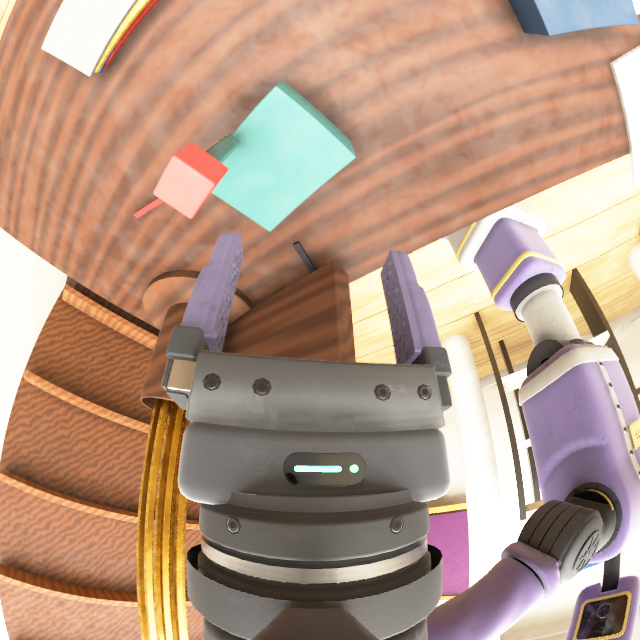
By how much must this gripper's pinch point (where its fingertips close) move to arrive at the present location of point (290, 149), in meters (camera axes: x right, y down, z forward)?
(-0.027, -0.139, 0.109)

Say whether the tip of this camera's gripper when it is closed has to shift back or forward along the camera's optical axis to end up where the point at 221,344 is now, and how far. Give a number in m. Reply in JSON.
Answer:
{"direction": "back", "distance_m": 0.031}

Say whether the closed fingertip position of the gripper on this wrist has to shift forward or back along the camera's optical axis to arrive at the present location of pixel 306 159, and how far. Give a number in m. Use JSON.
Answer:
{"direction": "forward", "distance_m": 0.119}

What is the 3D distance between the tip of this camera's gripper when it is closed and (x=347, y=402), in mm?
80

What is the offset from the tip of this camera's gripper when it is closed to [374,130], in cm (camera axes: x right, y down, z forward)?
(6.7, -19.2, 13.8)

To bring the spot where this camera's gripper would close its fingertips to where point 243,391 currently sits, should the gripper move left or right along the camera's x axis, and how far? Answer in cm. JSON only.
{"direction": "left", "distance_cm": 1.7}

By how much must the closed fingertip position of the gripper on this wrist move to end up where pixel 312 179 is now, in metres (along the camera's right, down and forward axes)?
(-0.006, -0.118, 0.139)

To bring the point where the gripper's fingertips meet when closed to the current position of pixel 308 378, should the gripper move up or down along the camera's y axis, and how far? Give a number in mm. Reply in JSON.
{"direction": "down", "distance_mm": 47}

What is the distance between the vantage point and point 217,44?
168 mm

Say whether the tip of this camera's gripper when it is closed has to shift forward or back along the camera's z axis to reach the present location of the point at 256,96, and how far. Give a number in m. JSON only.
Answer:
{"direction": "forward", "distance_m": 0.101}

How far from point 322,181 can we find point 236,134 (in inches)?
4.10

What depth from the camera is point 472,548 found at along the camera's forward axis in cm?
120.2

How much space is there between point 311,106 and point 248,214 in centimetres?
14.6

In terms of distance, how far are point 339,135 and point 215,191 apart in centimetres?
15.0

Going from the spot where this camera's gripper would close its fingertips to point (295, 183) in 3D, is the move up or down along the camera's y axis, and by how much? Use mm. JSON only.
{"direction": "up", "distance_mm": 115}

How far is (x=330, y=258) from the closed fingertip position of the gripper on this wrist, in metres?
0.32

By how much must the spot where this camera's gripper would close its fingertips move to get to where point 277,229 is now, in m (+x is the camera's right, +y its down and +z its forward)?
(-0.061, -0.103, 0.263)

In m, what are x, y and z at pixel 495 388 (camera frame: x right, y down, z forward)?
(2.149, 0.839, 2.800)

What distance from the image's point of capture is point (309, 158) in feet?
0.80

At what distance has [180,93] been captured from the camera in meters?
0.21
